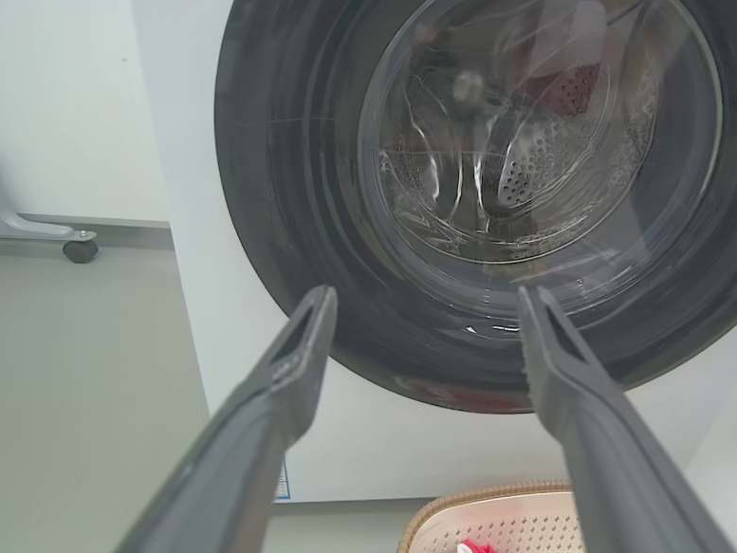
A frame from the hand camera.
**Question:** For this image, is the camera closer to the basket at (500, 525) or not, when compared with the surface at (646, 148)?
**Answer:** no

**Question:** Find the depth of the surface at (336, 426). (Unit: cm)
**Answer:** 53.2 centimeters

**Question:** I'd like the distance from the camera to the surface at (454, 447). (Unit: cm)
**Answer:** 56.2 centimeters

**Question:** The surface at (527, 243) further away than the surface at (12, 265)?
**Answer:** no

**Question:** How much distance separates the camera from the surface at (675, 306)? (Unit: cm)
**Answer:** 41.3 centimeters

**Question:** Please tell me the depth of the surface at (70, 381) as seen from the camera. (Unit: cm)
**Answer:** 77.2 centimeters

